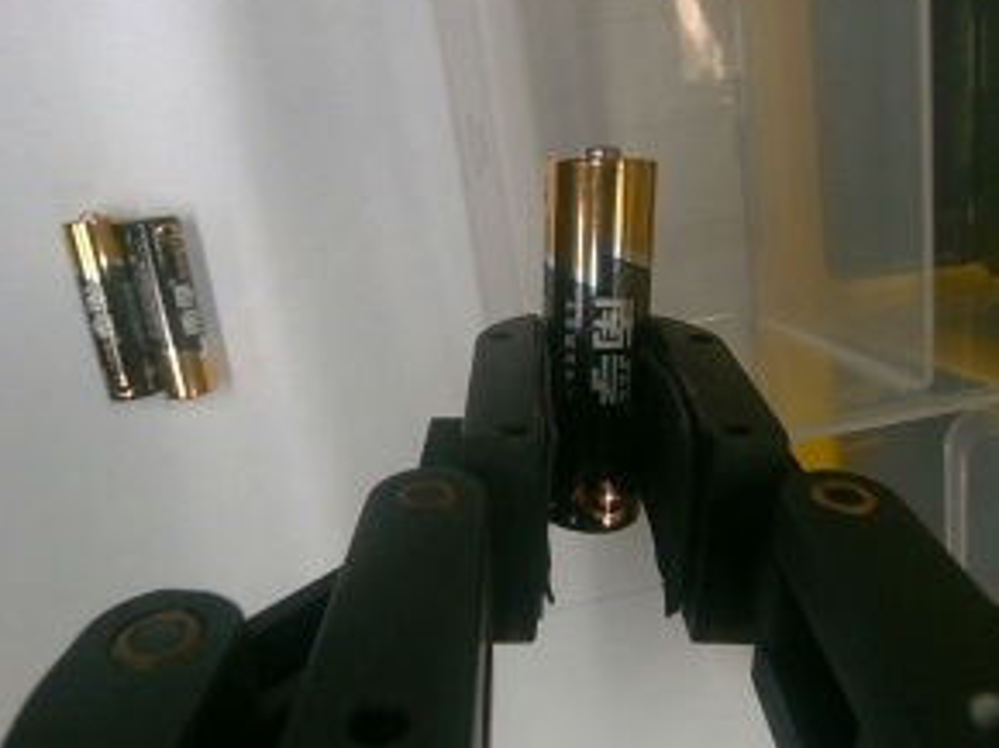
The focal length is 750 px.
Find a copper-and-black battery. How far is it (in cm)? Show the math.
Position in the image: (597, 184)
Opposite edges: (584, 529), (602, 150)
Span in pixels = sqrt((602 - 584)**2 + (529 - 150)**2) = 379 px
Physical span ~ 5.3 cm
Depth = focal length * physical span / span in pixels = 750 * 5.3 / 379 = 10.5 cm
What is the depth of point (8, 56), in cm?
19.0
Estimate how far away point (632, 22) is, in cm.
21.3
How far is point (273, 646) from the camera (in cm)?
6.6
